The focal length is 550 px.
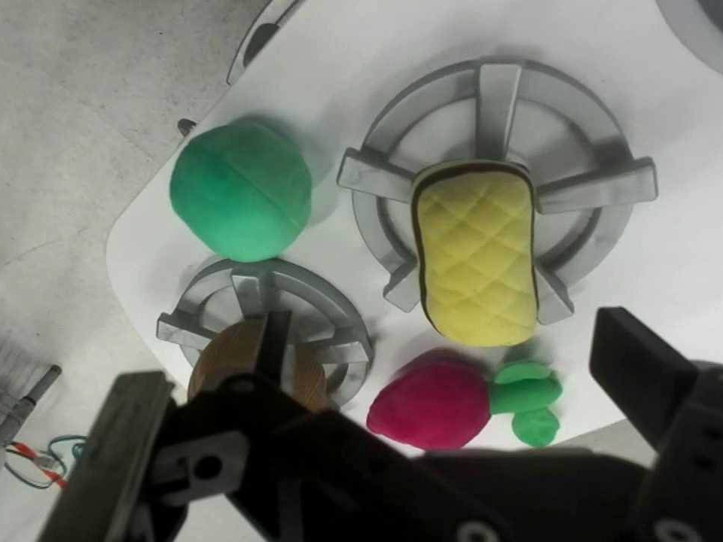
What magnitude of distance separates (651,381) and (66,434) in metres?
1.529

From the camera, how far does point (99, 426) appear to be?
0.326 feet

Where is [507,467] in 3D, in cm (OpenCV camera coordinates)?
(2.5, 3.3, 9.4)

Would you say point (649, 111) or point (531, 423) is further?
point (531, 423)

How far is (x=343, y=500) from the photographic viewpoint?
82 mm

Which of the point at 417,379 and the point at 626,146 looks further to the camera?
the point at 417,379

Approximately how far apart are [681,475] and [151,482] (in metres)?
0.083

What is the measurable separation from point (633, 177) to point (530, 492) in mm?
186

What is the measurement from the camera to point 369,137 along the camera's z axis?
10.50 inches

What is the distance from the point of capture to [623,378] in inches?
5.79

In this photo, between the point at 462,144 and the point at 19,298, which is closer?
the point at 462,144

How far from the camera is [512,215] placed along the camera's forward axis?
0.232 metres

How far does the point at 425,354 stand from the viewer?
0.355 metres

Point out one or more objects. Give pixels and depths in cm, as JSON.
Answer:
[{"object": "pink radish plushy", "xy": [430, 406], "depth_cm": 33.6}]

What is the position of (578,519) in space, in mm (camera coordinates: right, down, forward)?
(32, 37, 82)

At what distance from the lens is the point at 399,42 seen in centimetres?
24.9

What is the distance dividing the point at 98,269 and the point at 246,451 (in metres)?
1.022

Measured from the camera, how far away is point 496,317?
0.249 m
